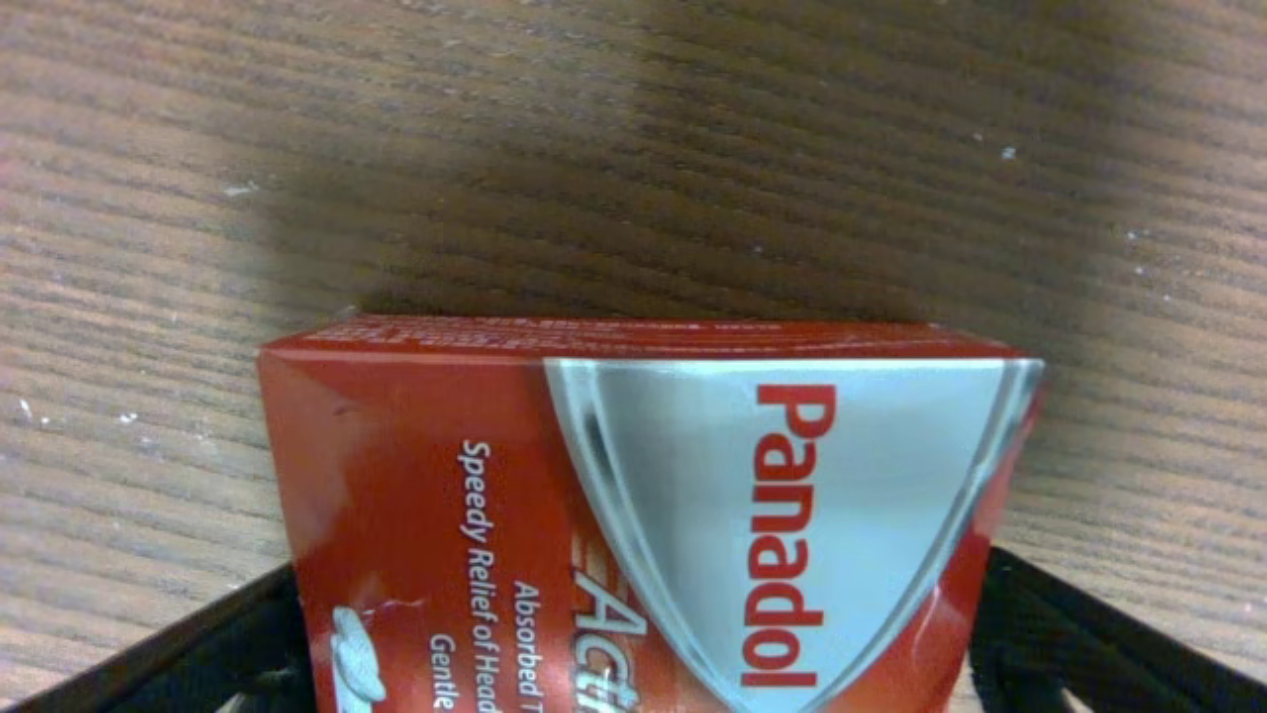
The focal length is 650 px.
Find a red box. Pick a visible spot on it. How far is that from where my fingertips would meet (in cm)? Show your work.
Where the fingertips would meet: pixel (632, 585), depth ≈ 9.5 cm
Red box: pixel (636, 515), depth ≈ 7.1 cm
Forward = object depth - fingertip depth = 7.1 - 9.5 = -2.4 cm
Right of the fingertips ≈ 0.1 cm
Down from the fingertips ≈ -1.6 cm
Straight-line distance = √(forward² + right² + down²) = √((-2.4)² + 0.1² + (-1.6)²) = 2.9 cm
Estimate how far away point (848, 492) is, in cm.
7.1
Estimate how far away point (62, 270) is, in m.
0.10
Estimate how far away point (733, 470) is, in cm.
7.0
